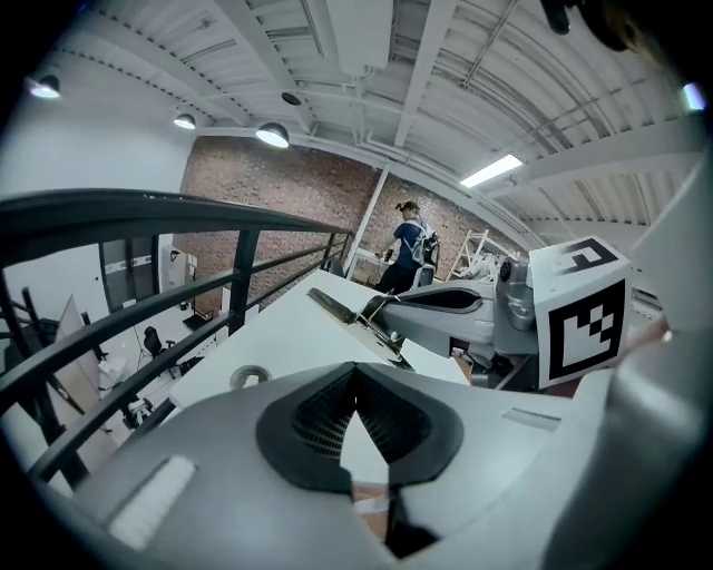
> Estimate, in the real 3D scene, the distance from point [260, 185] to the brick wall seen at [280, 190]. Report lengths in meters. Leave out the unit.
0.56
